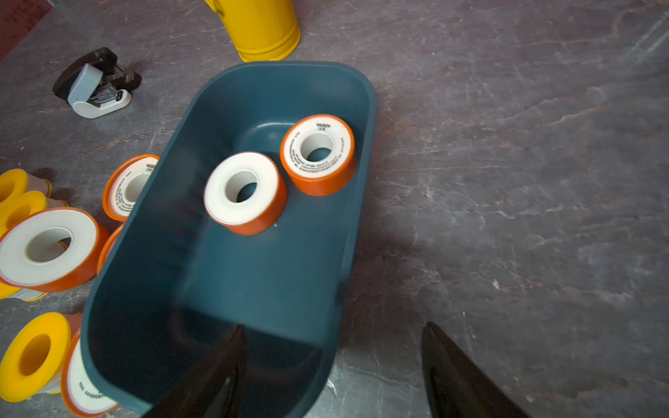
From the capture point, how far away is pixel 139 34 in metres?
0.405

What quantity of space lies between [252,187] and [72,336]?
0.597 feet

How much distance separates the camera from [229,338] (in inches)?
3.36

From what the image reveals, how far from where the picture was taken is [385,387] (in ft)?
0.532

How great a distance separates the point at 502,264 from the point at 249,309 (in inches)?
7.99

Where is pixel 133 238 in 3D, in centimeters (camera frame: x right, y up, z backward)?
(-14.1, -2.3, -16.8)

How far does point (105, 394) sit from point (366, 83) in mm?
244

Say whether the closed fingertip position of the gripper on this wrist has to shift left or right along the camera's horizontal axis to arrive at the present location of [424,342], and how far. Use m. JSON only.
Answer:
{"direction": "right", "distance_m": 0.037}

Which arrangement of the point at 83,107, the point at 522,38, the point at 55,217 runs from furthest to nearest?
the point at 83,107, the point at 522,38, the point at 55,217

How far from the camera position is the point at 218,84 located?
0.216m

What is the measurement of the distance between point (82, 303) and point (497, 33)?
1.681 ft

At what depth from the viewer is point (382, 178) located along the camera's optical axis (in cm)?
22.4

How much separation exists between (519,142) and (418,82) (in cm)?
11.6

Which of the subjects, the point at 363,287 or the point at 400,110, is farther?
the point at 400,110

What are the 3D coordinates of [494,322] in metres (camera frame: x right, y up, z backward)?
(0.117, -0.078, -0.167)

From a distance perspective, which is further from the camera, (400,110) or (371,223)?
(400,110)

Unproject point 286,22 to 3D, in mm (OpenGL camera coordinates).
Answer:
(-54, 212, -293)

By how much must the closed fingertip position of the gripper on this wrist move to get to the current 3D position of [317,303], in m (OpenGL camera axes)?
(-0.011, -0.022, -0.092)

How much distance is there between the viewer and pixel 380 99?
0.262 metres

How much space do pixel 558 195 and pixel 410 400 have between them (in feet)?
0.621

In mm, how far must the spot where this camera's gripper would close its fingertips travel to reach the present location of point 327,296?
94

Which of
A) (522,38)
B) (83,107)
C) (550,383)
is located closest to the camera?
(550,383)

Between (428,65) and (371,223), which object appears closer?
(371,223)

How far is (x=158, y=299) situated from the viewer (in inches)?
7.33

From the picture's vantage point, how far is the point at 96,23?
44.7 centimetres

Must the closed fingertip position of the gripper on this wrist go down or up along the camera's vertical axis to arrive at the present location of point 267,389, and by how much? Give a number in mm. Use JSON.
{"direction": "down", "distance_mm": 66}

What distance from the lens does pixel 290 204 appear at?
22.5 cm
